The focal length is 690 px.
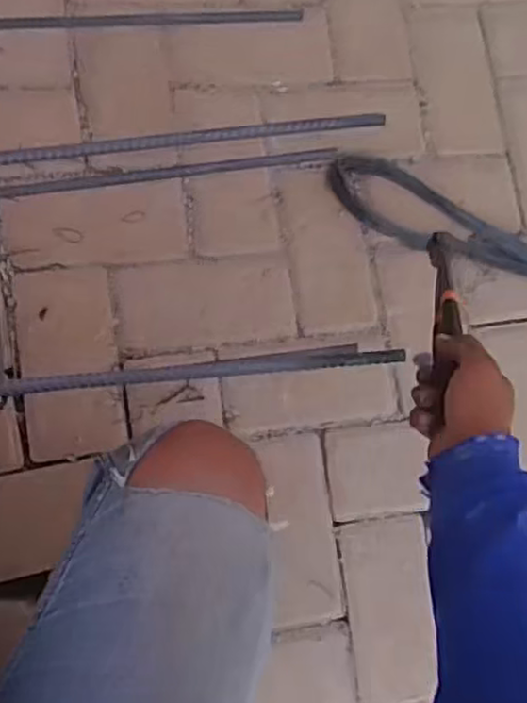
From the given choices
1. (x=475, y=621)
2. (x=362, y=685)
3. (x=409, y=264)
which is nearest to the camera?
(x=475, y=621)

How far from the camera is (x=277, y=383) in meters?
0.81

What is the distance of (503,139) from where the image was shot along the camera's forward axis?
92.6 cm

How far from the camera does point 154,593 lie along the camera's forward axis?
18.52 inches

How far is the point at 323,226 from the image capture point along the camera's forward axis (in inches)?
33.15

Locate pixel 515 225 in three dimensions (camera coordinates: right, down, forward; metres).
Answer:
(0.324, -0.163, 0.919)

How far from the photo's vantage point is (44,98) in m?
0.79

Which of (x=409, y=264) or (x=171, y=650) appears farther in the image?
(x=409, y=264)

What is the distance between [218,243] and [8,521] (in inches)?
15.31

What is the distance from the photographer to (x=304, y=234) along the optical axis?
0.84 meters

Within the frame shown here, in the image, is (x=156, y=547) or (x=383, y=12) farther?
(x=383, y=12)

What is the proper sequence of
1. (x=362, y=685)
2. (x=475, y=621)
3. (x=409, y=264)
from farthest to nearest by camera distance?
(x=409, y=264)
(x=362, y=685)
(x=475, y=621)

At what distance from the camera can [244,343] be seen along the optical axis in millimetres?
811

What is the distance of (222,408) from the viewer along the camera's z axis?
0.79 metres

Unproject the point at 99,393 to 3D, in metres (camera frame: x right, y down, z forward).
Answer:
(-0.181, 0.046, 0.754)

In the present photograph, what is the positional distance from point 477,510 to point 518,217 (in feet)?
1.83

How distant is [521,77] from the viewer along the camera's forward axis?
94.3cm

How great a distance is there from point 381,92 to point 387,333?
1.018ft

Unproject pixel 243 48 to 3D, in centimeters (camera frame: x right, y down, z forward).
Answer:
(-2.6, -37.5, 85.7)

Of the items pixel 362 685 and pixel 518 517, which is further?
pixel 362 685

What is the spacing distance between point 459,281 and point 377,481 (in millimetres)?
264

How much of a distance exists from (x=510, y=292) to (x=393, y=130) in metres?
0.25

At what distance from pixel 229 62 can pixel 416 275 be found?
13.78 inches
